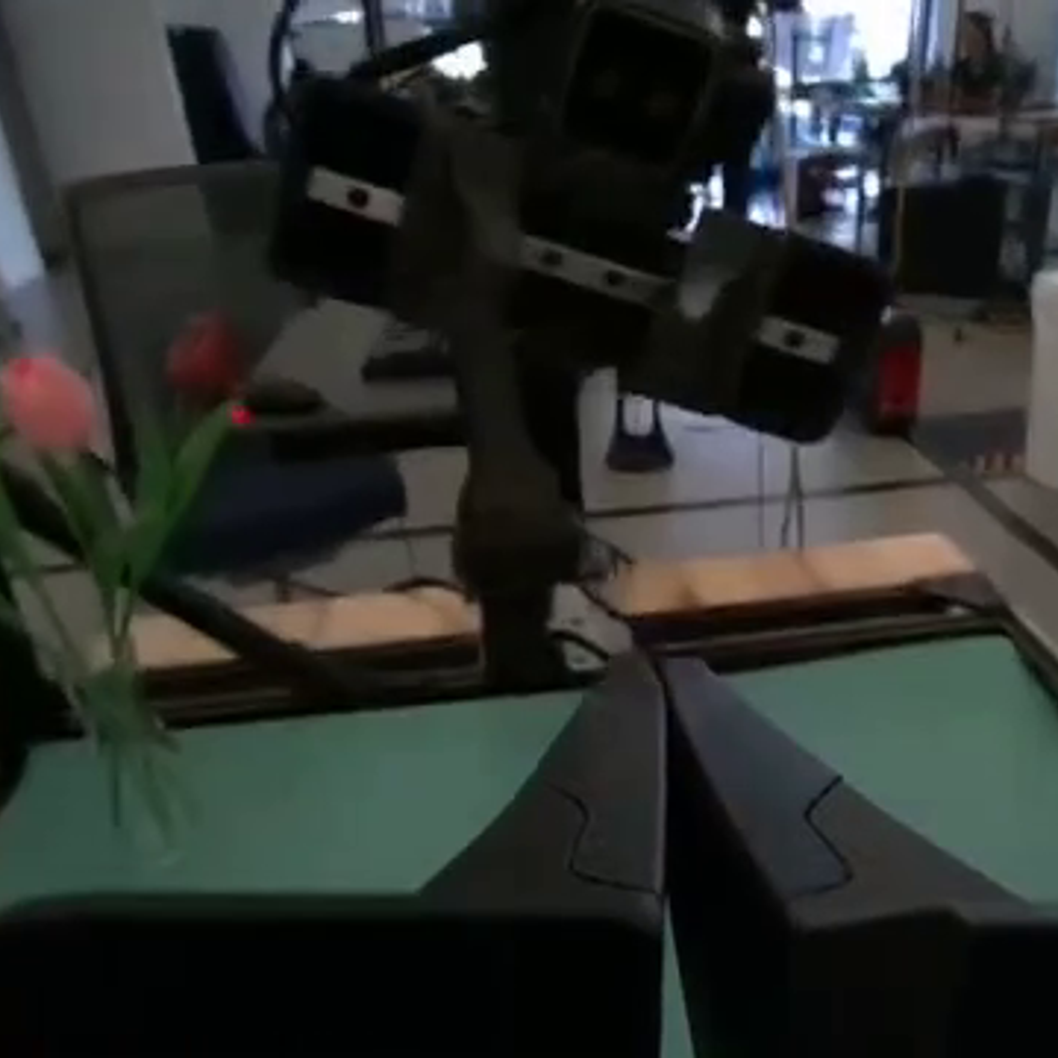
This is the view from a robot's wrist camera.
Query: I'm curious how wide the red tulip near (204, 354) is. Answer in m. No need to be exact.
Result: 0.04m
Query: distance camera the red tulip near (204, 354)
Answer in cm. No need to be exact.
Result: 51cm
